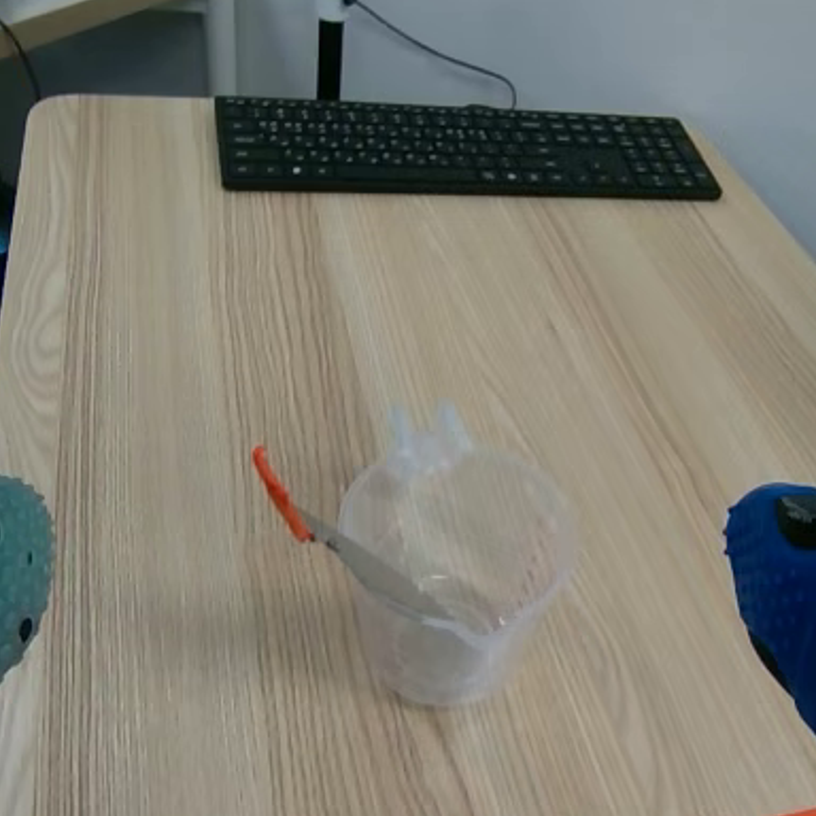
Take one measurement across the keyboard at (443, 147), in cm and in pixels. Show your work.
True size ≈ 40.5 cm
Endpoints: (219, 143), (699, 153)
Apparent size = √((699 − 219)² + (153 − 143)²) = 480 px
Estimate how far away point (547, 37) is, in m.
0.819
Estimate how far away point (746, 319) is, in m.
0.600
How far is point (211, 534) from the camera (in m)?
0.412
